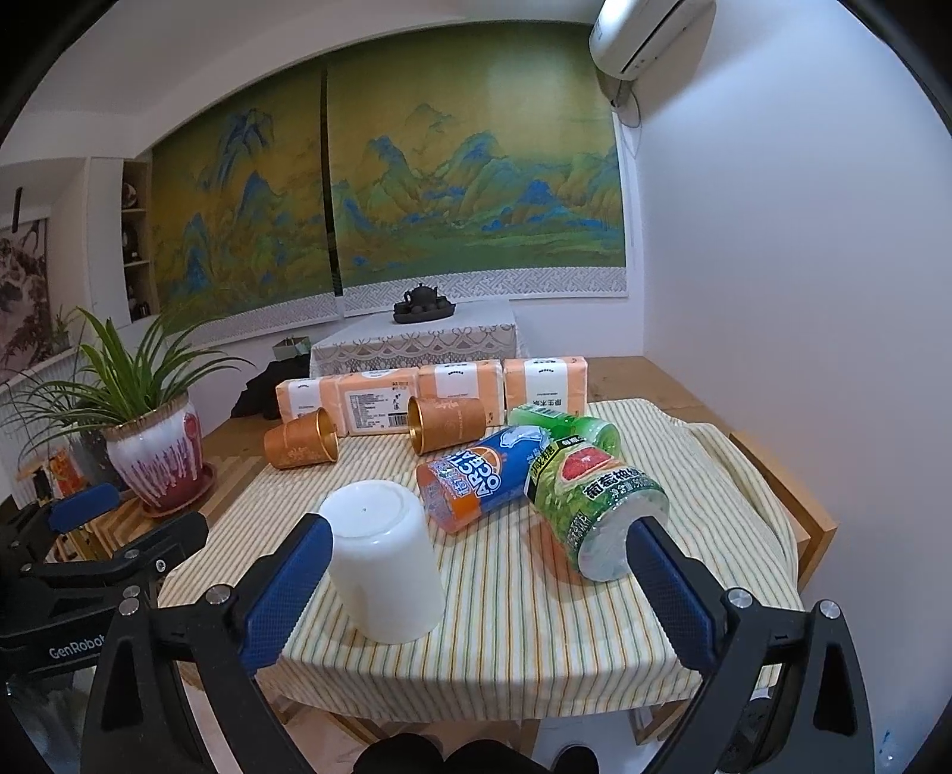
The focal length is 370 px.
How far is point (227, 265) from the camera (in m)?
1.68
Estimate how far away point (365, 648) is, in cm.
20.8
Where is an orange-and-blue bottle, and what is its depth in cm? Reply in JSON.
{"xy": [476, 477], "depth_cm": 30.6}
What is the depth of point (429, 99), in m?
1.33
